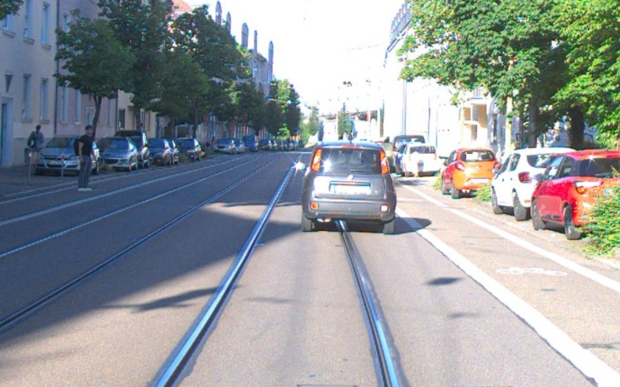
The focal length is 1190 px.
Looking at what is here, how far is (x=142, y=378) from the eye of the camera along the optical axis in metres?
7.89

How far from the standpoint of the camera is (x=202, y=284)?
12.6 meters

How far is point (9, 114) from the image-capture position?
47952 millimetres

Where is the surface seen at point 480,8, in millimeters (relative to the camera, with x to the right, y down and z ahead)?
(4598, -4756, 31709)

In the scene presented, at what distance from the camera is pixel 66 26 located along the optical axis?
192 ft

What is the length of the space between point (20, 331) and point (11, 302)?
66.3 inches

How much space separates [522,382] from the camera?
7740 mm

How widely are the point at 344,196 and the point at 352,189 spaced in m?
0.20

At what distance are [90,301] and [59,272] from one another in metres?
2.57

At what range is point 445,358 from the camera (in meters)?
8.45

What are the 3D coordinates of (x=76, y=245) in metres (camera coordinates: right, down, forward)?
(-3.21, 0.68, 16.81)

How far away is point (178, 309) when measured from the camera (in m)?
10.8

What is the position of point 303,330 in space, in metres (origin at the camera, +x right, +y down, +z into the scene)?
(-0.04, 1.06, 9.78)

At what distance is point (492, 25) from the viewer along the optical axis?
104 ft

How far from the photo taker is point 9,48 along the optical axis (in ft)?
155

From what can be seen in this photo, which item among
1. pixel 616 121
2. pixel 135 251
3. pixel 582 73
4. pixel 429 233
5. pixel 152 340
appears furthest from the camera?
pixel 582 73

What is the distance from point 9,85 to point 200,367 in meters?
40.9

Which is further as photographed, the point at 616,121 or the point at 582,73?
the point at 582,73

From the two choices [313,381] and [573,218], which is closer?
[313,381]

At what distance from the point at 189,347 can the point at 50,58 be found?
155 feet

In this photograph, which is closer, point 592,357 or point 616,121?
point 592,357

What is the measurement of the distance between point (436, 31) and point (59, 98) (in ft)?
74.3

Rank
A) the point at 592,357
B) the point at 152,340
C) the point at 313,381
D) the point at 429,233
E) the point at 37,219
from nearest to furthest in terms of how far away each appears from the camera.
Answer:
the point at 313,381 < the point at 592,357 < the point at 152,340 < the point at 429,233 < the point at 37,219
